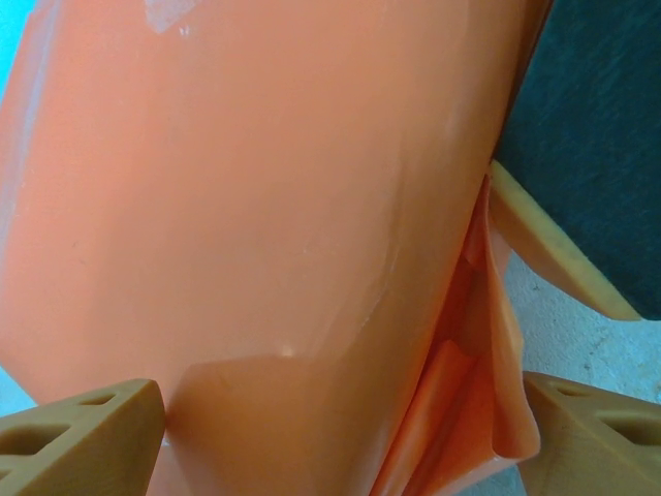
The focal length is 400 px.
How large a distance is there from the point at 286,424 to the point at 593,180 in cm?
7.2

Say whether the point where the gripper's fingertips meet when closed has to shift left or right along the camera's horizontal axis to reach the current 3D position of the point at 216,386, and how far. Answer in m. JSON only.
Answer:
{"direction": "left", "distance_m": 0.027}

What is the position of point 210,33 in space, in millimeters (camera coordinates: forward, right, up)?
(104, -30, 55)

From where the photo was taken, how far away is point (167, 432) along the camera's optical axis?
101mm

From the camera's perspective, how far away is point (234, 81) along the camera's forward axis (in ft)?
0.324

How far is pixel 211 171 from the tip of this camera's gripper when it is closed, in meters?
0.061

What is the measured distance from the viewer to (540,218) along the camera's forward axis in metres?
0.070

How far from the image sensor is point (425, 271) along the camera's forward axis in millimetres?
77

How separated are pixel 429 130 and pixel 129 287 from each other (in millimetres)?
92

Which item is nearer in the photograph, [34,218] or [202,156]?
[202,156]

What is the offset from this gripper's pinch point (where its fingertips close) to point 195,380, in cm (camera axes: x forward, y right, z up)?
(0.4, -3.3, 0.1)

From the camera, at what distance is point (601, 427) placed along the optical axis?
65 millimetres

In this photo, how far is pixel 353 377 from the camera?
0.258 ft

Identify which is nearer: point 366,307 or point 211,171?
point 366,307

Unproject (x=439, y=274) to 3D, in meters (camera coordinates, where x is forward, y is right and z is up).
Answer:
(0.078, 0.022, -0.006)

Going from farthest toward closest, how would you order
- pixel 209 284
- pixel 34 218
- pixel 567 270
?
pixel 34 218 → pixel 209 284 → pixel 567 270

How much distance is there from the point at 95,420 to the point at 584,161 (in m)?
0.092

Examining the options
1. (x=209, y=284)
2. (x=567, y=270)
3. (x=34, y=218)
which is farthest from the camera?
(x=34, y=218)

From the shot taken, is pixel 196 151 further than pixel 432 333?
Yes

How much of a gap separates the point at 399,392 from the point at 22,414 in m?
0.072

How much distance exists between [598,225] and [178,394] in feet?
0.319

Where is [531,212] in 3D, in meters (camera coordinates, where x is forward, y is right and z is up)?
(0.071, 0.036, 0.006)

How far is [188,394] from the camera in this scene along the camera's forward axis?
0.323 feet

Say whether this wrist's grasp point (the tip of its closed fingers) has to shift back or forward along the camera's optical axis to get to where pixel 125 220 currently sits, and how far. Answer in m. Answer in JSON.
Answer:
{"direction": "forward", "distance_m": 0.024}

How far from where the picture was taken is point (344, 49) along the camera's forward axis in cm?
8.3

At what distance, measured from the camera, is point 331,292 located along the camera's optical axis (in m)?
0.081

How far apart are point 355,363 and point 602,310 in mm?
45
